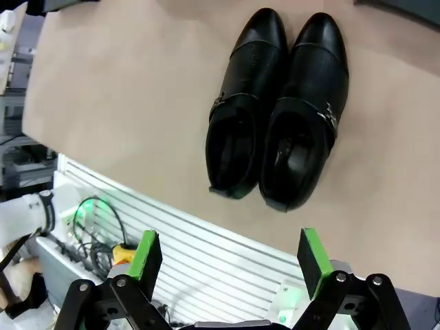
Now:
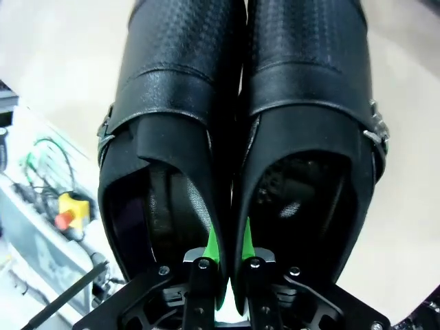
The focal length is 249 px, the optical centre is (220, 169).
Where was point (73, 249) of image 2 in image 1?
hidden
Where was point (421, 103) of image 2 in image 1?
[414, 94]
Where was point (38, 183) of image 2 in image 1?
[87, 240]
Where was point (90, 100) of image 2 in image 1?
[145, 149]
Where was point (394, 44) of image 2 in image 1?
[382, 55]
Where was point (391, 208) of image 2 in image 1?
[415, 185]
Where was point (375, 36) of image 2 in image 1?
[367, 53]
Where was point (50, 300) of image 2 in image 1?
out of view
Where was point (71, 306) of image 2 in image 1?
out of view
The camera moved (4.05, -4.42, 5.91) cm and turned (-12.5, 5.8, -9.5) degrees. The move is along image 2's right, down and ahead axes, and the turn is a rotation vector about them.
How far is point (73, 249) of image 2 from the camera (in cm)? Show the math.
Same point in image 1: hidden, so can't triangulate
Depth by eye ≈ 63.4 cm
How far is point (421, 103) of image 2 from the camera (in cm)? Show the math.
Same point in image 1: (414, 94)
Lens distortion: too large to triangulate
Depth by eye ≈ 20.7 cm
